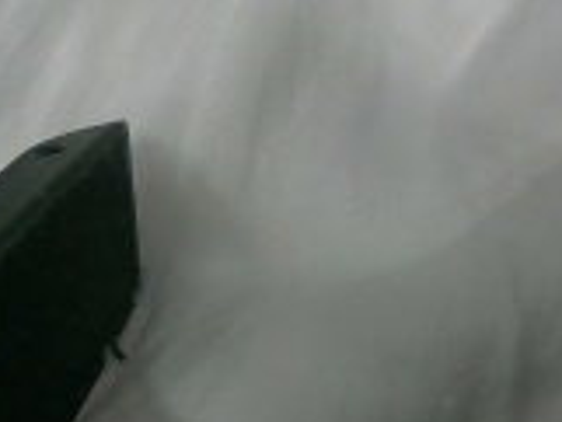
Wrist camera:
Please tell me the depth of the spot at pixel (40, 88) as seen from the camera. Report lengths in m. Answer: ~0.142 metres
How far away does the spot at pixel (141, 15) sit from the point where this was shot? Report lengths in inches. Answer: ~5.5 inches
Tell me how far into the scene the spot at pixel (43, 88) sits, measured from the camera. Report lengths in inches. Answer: ~5.6 inches
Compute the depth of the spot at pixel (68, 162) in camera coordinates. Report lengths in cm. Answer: ~9.0 centimetres
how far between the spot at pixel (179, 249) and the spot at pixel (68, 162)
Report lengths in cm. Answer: ~2.9 centimetres
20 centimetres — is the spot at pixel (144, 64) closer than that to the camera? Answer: yes
